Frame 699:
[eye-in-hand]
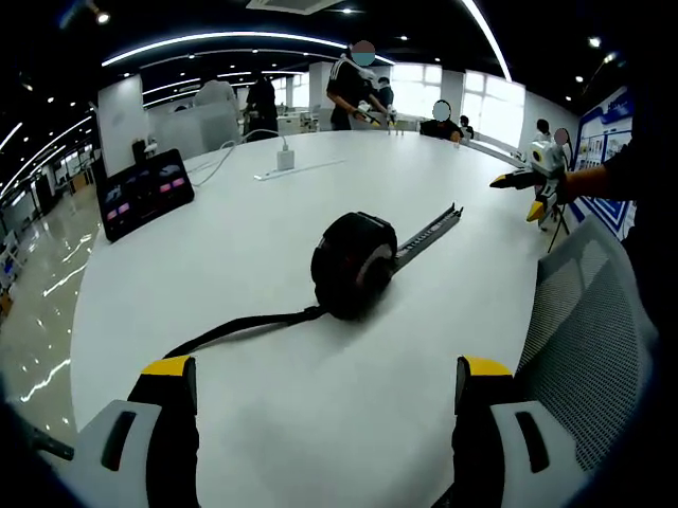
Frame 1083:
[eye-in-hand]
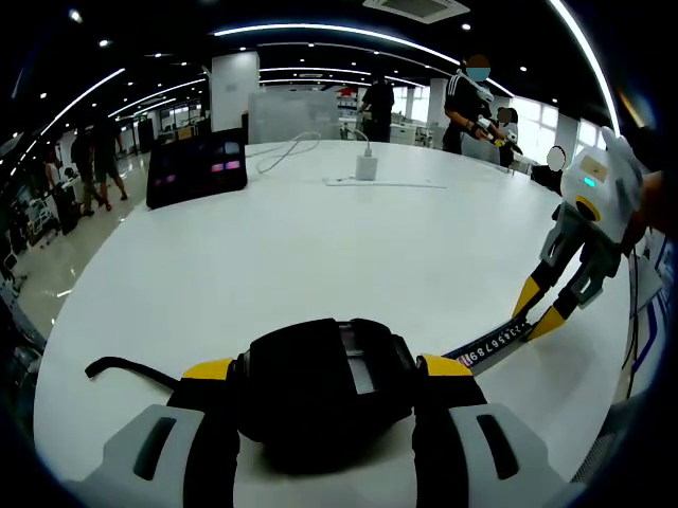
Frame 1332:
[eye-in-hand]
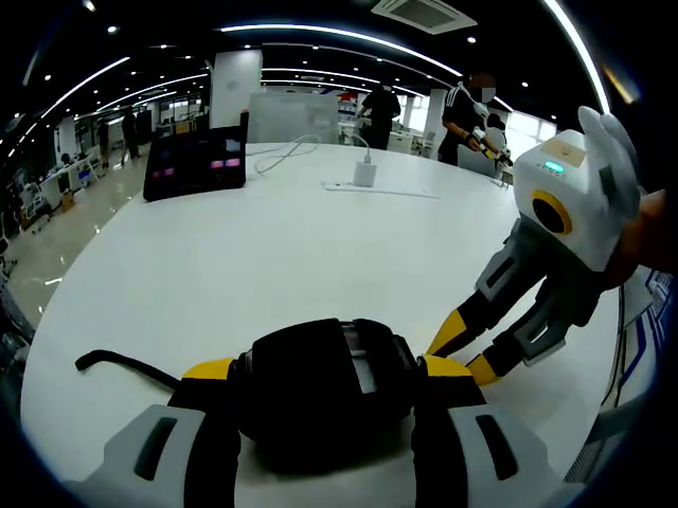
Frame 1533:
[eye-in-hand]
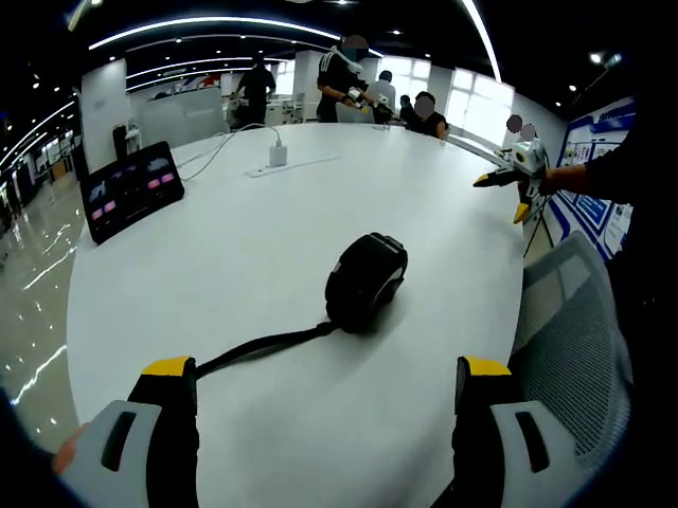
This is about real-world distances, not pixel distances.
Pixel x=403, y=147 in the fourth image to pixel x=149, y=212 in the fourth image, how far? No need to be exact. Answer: 1.05 m.
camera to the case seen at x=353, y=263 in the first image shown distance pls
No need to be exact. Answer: 0.17 m.
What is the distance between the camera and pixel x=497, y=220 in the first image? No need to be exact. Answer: 0.41 m.
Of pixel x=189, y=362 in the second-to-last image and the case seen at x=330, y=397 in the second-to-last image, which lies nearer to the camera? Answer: The case seen at x=330, y=397 in the second-to-last image.
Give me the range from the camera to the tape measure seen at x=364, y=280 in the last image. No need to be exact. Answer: 0.18 m.
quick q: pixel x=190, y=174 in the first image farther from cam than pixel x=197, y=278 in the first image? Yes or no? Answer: Yes.
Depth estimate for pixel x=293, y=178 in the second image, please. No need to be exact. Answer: 0.47 m.
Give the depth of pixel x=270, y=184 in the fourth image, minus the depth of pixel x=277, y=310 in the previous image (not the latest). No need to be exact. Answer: 0.27 m.
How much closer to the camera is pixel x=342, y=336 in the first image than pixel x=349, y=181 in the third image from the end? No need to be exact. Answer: 0.27 m.
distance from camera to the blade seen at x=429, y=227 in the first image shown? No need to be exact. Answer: 0.33 m.
